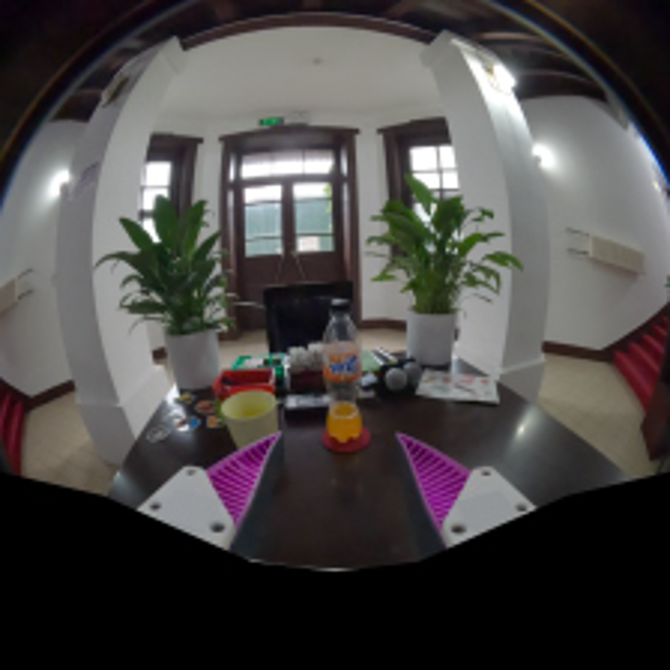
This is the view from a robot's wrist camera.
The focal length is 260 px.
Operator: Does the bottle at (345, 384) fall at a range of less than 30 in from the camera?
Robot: Yes.
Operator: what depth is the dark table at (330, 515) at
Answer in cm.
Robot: Around 27.4 cm.
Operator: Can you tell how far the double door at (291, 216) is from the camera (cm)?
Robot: Roughly 325.3 cm from the viewpoint.
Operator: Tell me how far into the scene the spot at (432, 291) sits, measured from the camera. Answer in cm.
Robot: 68.5 cm or so.
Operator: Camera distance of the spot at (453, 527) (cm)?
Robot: I'd say 5.9 cm.
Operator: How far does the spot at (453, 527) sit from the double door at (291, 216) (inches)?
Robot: Roughly 143.6 in.
